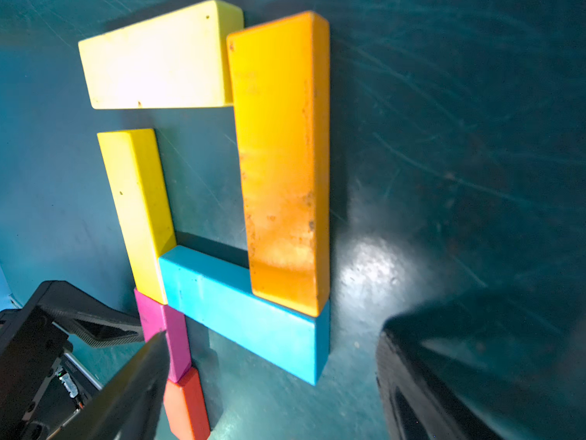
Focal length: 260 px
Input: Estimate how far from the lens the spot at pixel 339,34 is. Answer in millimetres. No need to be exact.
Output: The spot at pixel 339,34 appears at a camera distance of 75 mm.
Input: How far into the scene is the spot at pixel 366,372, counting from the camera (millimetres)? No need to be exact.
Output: Judging by eye, the spot at pixel 366,372 is 110 mm from the camera.
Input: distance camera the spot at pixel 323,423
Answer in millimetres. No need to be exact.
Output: The distance from the camera to the spot at pixel 323,423 is 132 mm.
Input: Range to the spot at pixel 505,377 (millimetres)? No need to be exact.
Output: In this image, the depth of the spot at pixel 505,377 is roughly 86 mm.
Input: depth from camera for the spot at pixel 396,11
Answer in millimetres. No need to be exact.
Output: The estimated depth of the spot at pixel 396,11 from the camera is 68 mm.
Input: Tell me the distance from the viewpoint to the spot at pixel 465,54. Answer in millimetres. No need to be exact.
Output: From where the picture was taken, the spot at pixel 465,54 is about 65 mm away.
